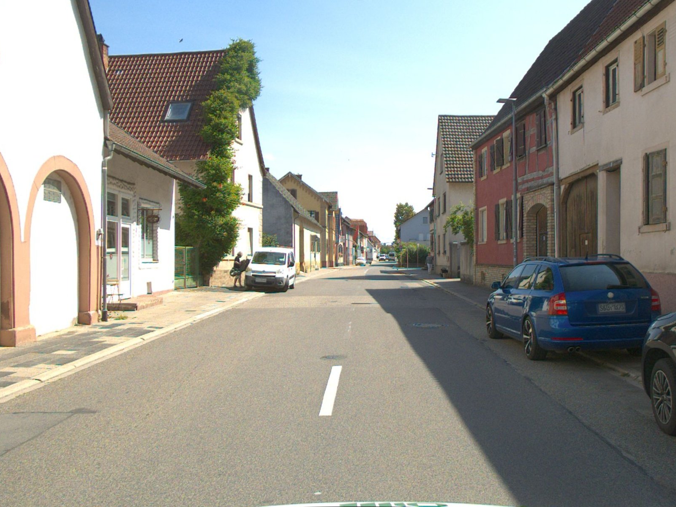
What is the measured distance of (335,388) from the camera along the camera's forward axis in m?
7.77

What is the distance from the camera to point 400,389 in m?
7.59

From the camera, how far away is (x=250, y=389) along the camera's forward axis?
7.75 metres

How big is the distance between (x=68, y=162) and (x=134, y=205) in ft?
24.9

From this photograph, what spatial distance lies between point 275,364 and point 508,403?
11.6ft

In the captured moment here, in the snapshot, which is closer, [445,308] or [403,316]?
[403,316]

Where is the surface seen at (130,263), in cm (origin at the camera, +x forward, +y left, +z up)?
(2052, 619, -30)

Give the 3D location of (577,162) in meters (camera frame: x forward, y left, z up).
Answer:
(18.39, -6.53, 2.35)

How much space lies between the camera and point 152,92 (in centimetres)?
3282

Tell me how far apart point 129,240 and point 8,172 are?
9.58 m

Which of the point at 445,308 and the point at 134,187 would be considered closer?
the point at 445,308

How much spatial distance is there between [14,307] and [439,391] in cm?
745

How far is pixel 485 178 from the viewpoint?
1187 inches

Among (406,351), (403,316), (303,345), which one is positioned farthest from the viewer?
(403,316)

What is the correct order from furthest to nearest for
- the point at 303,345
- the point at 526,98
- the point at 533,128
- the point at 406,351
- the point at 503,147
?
the point at 503,147 → the point at 526,98 → the point at 533,128 → the point at 303,345 → the point at 406,351

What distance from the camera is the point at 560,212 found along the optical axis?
1981 cm

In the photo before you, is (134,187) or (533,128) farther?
(533,128)

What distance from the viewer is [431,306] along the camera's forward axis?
19.7 m

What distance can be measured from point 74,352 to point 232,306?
979 cm

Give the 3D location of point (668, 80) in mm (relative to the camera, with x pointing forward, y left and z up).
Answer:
(13212, -6492, 3230)

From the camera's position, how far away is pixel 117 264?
19.5 meters

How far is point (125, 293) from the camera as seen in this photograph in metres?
18.0

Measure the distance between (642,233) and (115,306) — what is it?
13190 mm
